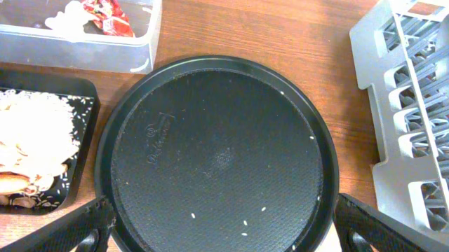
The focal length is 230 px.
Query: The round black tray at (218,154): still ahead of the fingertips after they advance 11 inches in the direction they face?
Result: no
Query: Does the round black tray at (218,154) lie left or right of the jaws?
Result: left
